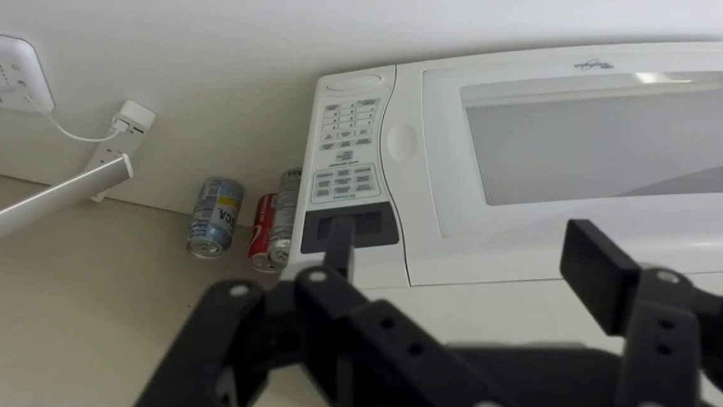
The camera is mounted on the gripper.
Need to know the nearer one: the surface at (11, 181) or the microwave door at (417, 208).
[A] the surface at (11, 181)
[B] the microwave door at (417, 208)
[B] the microwave door at (417, 208)
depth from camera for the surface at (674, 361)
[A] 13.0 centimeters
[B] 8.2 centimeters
[B] 8.2 centimeters
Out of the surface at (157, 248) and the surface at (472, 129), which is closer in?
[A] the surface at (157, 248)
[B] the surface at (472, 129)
[B] the surface at (472, 129)
